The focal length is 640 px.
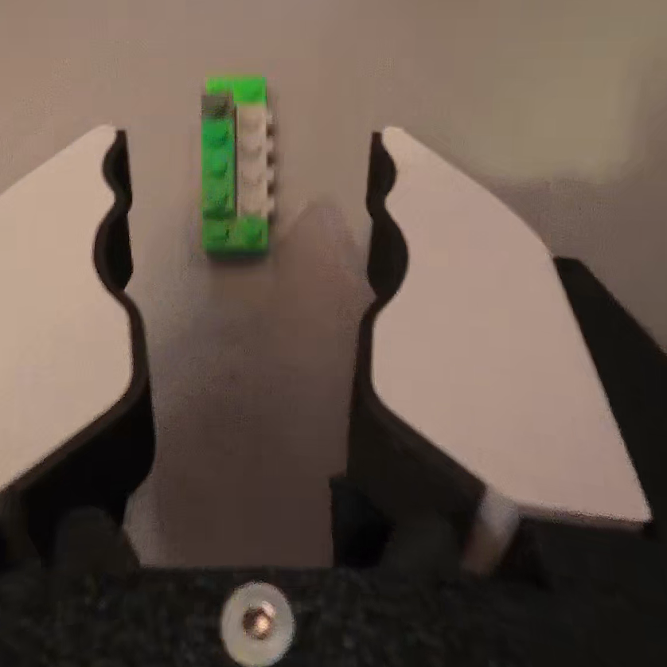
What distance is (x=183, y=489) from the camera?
0.162m

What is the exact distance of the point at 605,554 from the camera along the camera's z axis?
69 millimetres

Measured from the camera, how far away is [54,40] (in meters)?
0.162

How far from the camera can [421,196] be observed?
105 millimetres

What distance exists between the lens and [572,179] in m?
0.172

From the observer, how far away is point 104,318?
3.16 inches

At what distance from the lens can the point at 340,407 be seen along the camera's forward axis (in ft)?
0.542

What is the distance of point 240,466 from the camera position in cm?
16.3
